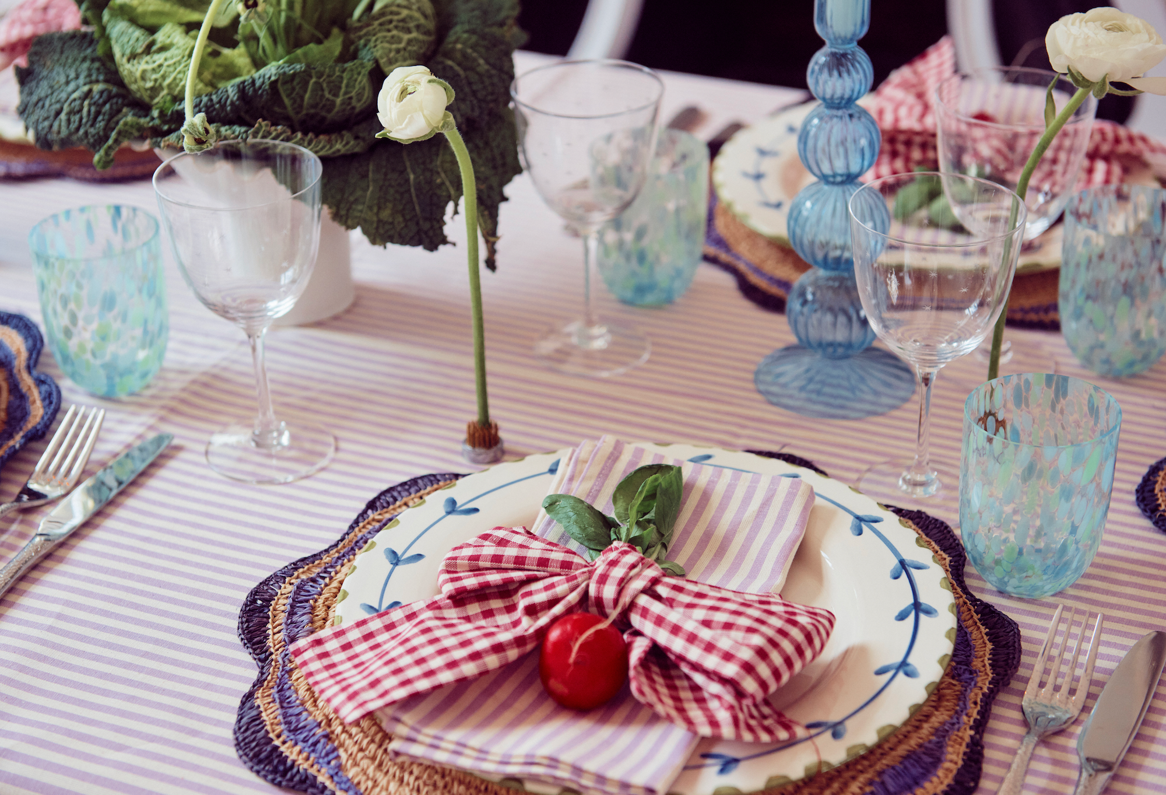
the clear wine glass near (x=930, y=296) camera depth:
874 millimeters.
the tan woven placemat near (x=368, y=766) depth from viewpoint:
737 millimeters.
range the stemware on table near (x=249, y=277) to the clear wine glass near (x=930, y=296):
360 millimeters.
the stemware on table near (x=249, y=277) observed depth:
921 millimeters.
